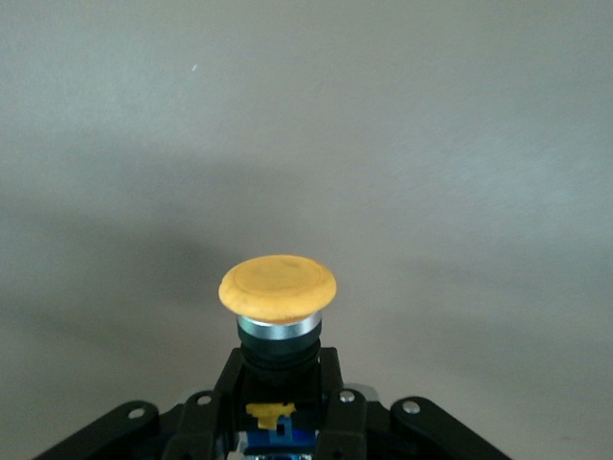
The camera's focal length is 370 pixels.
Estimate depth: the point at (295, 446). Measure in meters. 0.131 meters
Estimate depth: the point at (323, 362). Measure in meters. 0.142 meters
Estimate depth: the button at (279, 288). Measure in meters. 0.131 meters
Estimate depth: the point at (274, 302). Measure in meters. 0.126 meters
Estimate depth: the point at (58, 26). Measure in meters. 0.280 meters
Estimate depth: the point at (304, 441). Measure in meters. 0.131 meters
